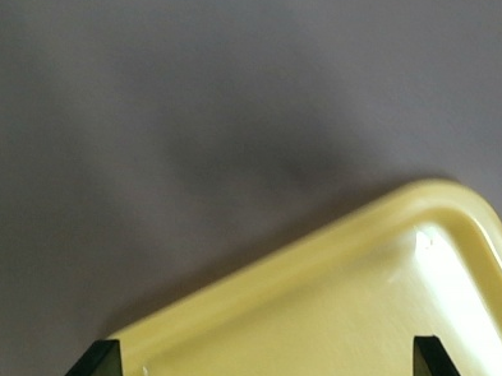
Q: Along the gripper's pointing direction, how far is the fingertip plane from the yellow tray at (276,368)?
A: 0.133m.
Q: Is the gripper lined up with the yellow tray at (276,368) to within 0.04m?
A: No.
